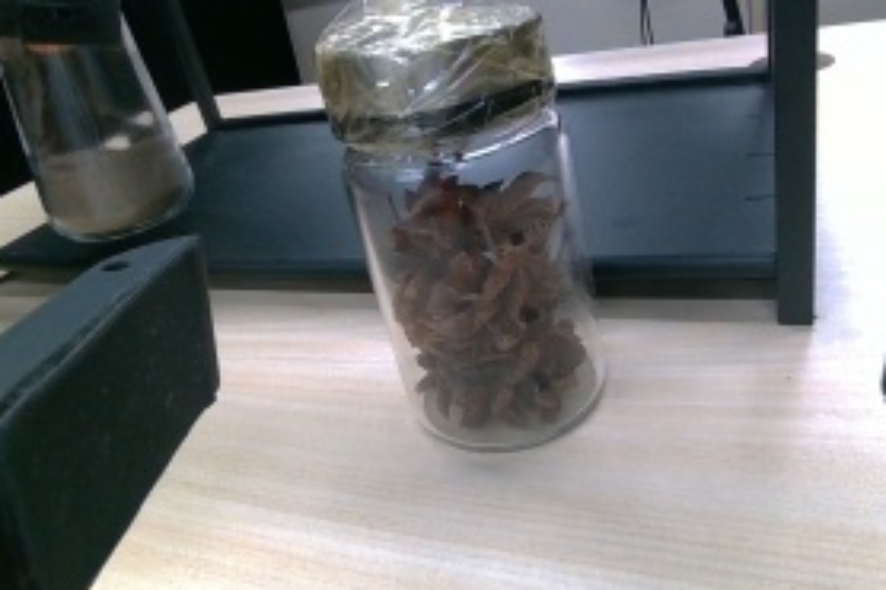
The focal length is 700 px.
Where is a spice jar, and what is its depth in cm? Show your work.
Pixel: (476, 228)
Edges: (360, 222), (572, 180)
Span in the image = √((572 - 360)² + (222 - 180)²) = 216 px
True span ≈ 6.1 cm
Depth = focal length × true span / span in the image = 700 × 6.1 / 216 = 19.8 cm
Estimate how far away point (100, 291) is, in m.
0.074
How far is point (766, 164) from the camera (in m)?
0.335
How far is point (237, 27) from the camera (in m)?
1.647
